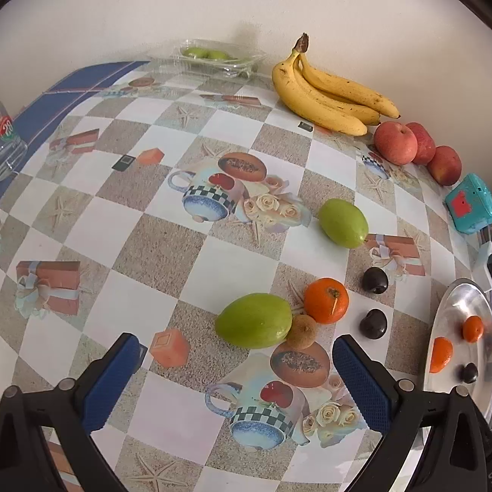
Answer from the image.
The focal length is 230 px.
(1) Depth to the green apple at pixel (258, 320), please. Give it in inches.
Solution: 5.8 inches
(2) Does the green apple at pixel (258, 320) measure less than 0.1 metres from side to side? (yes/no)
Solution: yes
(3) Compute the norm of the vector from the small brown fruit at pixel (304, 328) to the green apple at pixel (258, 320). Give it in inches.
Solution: 1.5 inches
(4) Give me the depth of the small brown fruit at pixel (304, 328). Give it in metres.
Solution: 0.158 metres
